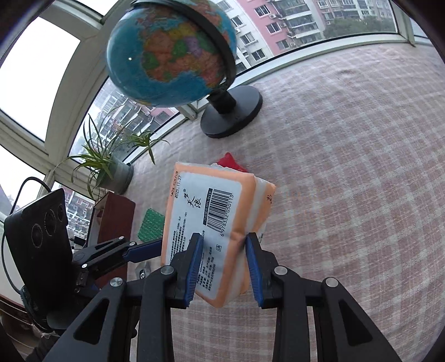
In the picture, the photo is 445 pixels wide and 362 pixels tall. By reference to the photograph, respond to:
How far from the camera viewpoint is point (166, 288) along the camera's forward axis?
0.067 m

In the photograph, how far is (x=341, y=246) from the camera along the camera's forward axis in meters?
0.165

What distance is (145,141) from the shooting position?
49.6cm

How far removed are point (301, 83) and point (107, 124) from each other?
2.125ft

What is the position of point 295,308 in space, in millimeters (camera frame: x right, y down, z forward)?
(29, 46, 52)

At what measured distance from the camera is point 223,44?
0.568 ft

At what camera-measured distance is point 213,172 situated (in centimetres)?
12.7

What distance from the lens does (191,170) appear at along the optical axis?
0.458ft

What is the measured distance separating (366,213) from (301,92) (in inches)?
10.90

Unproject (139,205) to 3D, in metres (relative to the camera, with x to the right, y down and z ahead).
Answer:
(-0.252, 0.038, 0.478)

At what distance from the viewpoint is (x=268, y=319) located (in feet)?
0.574

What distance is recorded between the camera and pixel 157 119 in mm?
540

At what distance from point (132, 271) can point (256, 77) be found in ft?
2.046

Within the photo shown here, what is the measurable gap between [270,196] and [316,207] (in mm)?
116

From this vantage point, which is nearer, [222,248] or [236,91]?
[222,248]

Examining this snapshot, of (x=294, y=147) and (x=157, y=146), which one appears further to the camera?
(x=157, y=146)

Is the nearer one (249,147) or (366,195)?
(366,195)

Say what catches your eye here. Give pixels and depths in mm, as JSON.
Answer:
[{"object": "dark red box", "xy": [114, 217], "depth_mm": 426}, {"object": "potted plant", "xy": [116, 173], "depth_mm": 564}, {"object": "pink checked cloth", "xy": [347, 167], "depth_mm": 194}]
